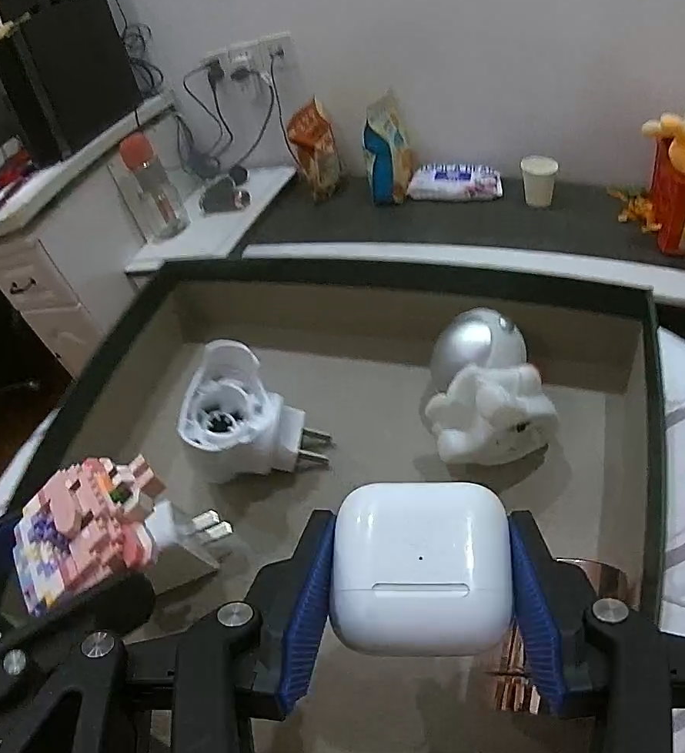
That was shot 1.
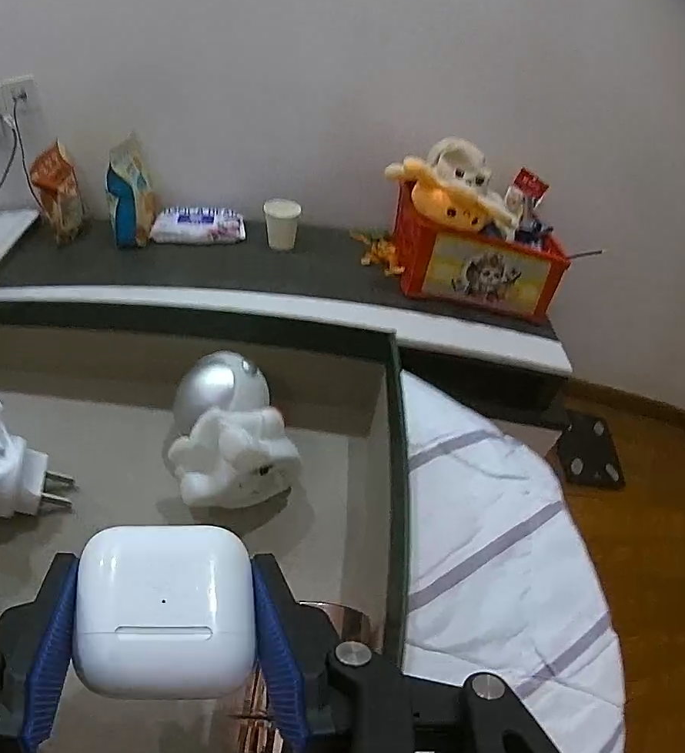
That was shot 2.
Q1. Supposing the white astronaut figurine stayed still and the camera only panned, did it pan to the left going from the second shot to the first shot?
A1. Yes

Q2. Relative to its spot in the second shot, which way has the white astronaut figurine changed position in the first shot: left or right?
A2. Right

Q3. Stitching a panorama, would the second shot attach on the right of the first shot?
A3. Yes

